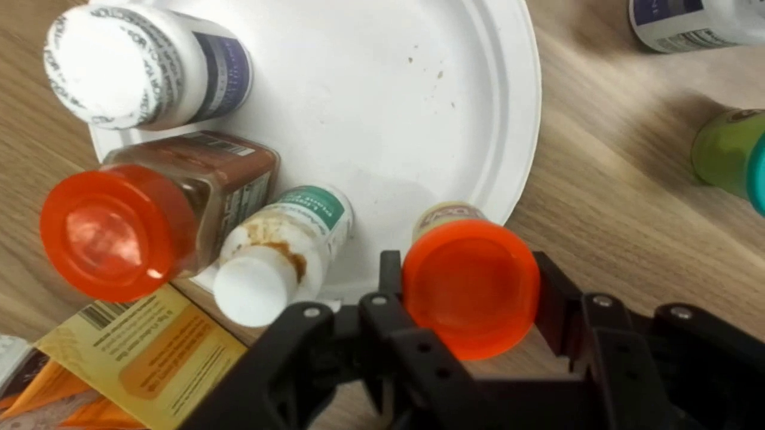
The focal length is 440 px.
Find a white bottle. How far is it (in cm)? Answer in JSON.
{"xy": [150, 67], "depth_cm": 14.6}
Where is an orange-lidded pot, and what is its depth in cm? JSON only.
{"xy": [471, 270], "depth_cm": 15.5}
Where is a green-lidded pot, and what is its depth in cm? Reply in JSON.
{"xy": [729, 145], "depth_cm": 18.7}
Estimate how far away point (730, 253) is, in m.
0.232
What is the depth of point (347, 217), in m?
0.228
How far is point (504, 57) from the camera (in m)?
0.195
